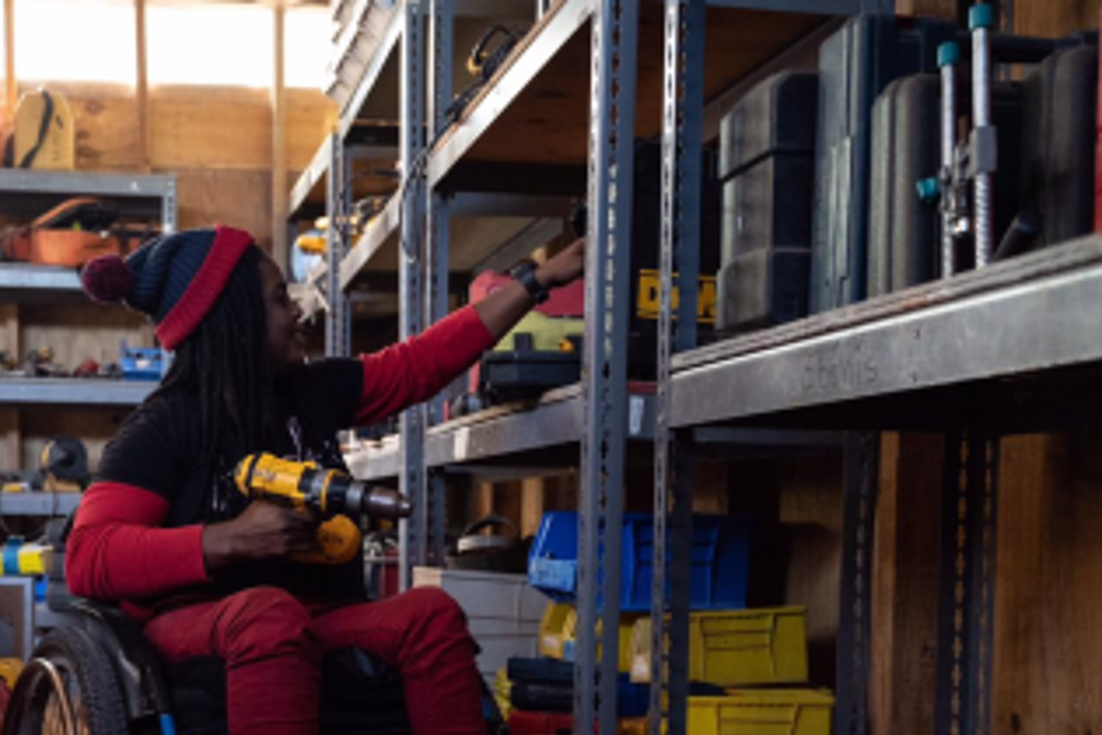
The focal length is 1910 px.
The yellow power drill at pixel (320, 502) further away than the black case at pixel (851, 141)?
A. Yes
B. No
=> A
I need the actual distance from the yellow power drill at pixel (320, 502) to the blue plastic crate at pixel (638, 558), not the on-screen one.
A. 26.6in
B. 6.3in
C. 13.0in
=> A
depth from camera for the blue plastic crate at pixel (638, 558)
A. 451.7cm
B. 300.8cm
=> B
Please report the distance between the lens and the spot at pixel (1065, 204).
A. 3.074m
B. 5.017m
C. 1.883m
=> C
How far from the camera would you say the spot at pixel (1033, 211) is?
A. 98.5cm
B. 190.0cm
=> B
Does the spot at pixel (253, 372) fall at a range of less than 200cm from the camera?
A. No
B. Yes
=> A
